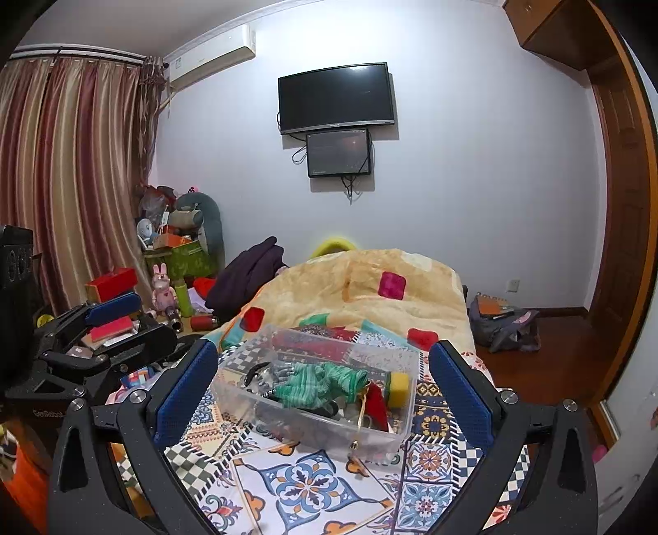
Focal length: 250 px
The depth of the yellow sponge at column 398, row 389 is 0.302 meters.
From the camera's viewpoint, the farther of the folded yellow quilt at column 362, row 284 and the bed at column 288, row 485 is the folded yellow quilt.
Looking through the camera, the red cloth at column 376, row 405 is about 0.274 meters away.
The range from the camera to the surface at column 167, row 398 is 0.068 meters.
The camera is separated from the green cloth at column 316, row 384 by 0.279 meters.
